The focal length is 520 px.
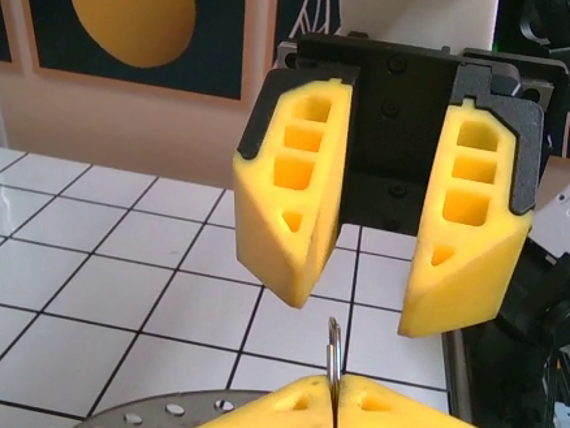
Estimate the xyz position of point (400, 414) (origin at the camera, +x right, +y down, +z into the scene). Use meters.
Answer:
(0.017, 0.030, 0.075)

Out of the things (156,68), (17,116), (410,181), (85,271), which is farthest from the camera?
(17,116)

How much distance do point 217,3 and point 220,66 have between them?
0.279 ft

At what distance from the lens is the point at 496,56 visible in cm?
16.5

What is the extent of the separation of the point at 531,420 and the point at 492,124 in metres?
0.39

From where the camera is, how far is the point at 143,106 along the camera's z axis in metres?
0.79

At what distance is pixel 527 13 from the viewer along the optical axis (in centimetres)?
22.6

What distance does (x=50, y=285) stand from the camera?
21.65 inches

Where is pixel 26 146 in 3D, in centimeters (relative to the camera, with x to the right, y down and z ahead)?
(-41.6, -10.9, 86.0)

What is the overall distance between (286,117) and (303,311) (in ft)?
1.40

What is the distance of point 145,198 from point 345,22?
577mm

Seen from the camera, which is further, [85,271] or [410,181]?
[85,271]

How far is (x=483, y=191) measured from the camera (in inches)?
4.87

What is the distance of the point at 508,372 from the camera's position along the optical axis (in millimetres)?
450

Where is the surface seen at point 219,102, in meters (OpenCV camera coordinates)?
(-0.095, -0.163, 0.761)

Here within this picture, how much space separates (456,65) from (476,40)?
20mm

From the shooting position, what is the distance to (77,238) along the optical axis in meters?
0.62

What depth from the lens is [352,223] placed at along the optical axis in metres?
0.20

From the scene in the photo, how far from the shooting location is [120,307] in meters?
0.53

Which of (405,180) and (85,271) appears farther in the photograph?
(85,271)

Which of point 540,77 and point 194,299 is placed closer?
point 540,77

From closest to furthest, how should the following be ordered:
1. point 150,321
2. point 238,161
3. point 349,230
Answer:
1. point 238,161
2. point 150,321
3. point 349,230

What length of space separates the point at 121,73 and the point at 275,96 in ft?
2.26
